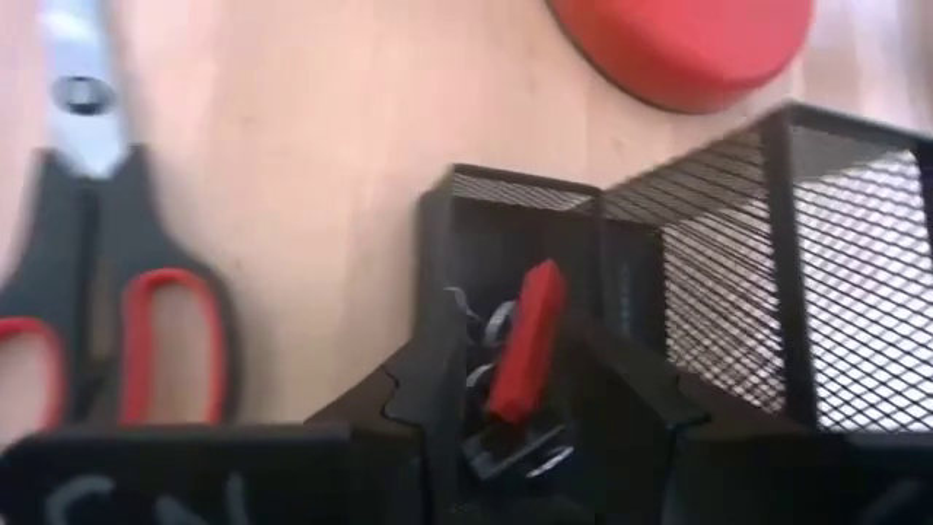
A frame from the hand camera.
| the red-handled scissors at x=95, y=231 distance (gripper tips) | 11.7 centimeters. |
